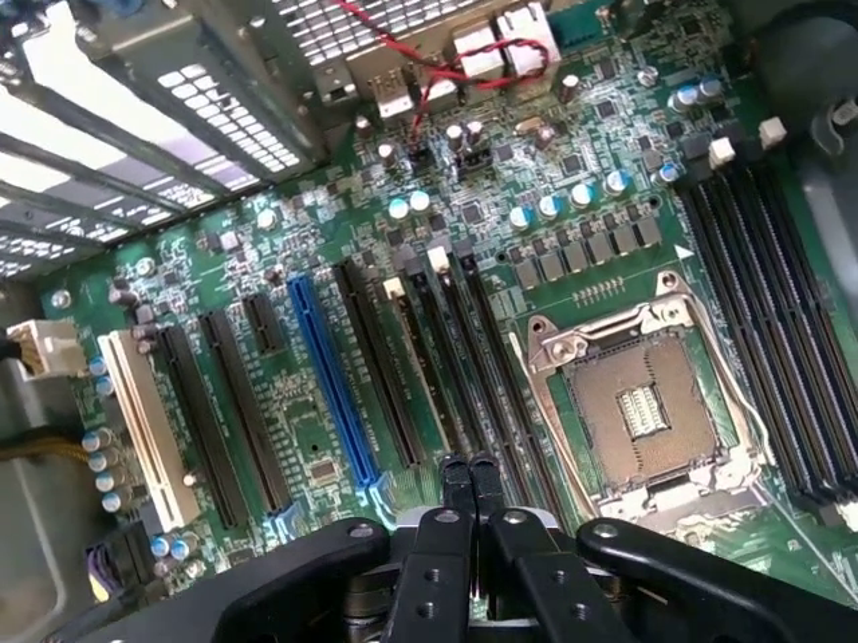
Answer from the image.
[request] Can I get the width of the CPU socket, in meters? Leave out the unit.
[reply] 0.079
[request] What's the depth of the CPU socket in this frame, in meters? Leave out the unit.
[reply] 0.216
